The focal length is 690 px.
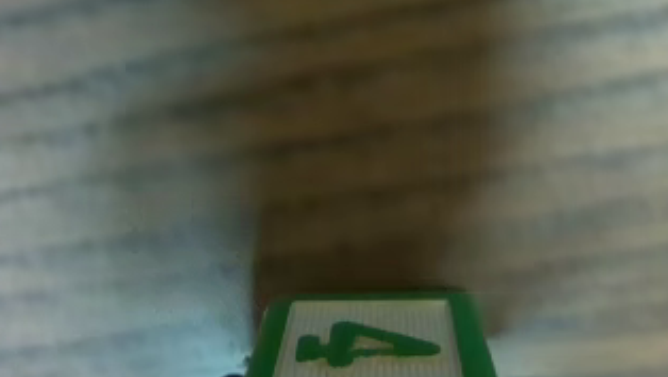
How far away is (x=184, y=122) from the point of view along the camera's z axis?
0.096 metres

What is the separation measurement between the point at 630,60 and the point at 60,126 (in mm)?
78

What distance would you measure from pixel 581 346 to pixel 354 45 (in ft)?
0.195

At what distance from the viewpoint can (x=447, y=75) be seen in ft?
0.302

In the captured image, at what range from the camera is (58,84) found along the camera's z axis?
0.310ft

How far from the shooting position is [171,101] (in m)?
0.095

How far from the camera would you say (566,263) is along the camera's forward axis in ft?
0.335

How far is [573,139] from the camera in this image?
95 millimetres

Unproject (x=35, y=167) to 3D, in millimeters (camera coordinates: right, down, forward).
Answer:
(-41, -3, 99)

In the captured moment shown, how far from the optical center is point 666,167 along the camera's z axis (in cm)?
9.6

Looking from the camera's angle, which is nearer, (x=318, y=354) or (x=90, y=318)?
(x=318, y=354)

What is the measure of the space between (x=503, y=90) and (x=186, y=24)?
4.3cm

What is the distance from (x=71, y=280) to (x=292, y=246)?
33 millimetres

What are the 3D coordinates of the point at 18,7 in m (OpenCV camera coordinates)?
(-0.040, -0.023, 0.091)

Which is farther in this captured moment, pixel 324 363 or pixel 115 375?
pixel 115 375

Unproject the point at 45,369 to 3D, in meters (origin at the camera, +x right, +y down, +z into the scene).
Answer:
(-0.044, 0.028, 0.112)

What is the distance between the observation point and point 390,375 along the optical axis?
0.082 m

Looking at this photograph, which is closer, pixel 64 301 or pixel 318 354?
pixel 318 354

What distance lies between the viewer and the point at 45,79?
94mm

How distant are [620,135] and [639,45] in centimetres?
1.3

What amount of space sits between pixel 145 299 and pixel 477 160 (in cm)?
5.3
